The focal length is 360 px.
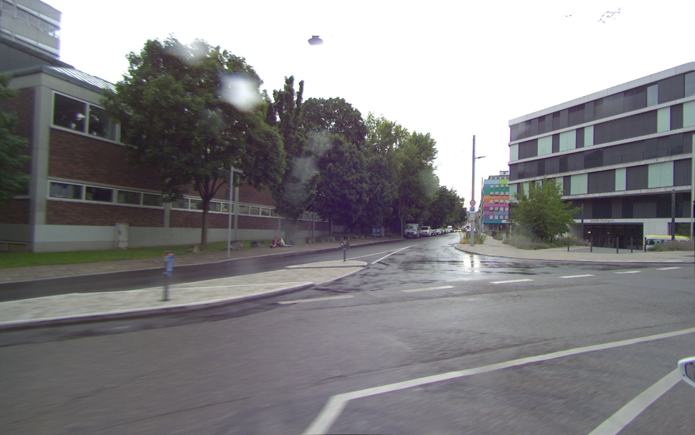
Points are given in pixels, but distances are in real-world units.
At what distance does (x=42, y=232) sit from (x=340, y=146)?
78.4 ft

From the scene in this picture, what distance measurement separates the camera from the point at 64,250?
15.0 metres

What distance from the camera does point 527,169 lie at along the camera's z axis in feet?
211

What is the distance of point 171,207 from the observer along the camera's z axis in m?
23.6

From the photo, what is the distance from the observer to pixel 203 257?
15720 millimetres

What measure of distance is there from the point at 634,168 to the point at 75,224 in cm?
6018

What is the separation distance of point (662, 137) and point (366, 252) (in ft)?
162

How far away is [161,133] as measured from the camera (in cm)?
2058

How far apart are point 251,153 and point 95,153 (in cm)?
810

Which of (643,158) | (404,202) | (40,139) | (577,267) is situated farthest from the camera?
(404,202)

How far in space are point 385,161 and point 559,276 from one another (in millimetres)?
35662

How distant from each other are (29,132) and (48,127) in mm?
762

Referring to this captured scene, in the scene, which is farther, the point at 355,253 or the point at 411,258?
the point at 355,253

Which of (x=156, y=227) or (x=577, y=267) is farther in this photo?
(x=156, y=227)

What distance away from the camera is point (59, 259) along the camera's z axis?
1325cm

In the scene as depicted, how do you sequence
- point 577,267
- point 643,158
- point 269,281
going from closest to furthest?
point 269,281 < point 577,267 < point 643,158

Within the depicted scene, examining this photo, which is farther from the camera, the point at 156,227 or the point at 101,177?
the point at 156,227

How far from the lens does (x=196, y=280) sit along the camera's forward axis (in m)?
9.95

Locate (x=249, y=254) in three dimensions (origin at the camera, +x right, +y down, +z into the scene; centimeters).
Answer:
(-503, 165, 1774)

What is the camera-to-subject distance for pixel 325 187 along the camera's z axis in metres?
34.2

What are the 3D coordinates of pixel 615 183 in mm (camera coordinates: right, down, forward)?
(37110, -4925, 49862)

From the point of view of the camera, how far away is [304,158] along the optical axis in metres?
28.5

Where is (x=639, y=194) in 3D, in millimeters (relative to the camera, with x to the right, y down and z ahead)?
(39471, -3359, 48587)
